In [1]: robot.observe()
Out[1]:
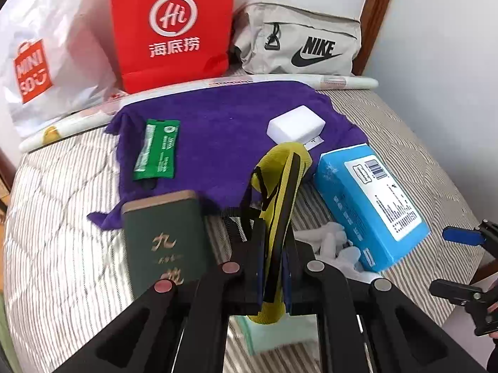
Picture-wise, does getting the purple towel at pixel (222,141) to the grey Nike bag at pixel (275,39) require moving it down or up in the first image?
up
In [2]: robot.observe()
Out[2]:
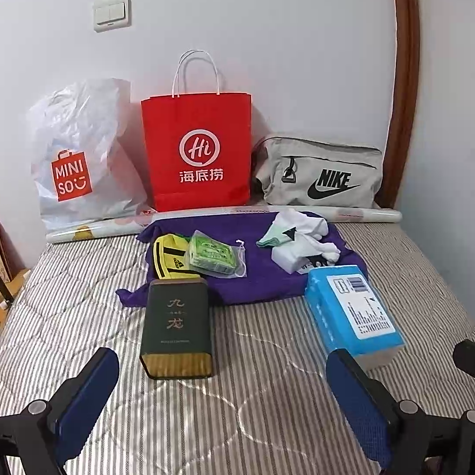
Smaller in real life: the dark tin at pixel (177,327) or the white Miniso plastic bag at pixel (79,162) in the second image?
the dark tin
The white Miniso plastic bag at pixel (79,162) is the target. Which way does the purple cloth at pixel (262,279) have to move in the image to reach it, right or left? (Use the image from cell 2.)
left
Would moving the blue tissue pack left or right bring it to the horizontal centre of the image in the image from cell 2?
left
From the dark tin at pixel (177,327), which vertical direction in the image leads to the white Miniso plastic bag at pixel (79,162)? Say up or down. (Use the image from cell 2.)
up
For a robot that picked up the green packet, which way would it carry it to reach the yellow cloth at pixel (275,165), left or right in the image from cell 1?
right
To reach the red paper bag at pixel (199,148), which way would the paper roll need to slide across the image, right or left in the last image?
left
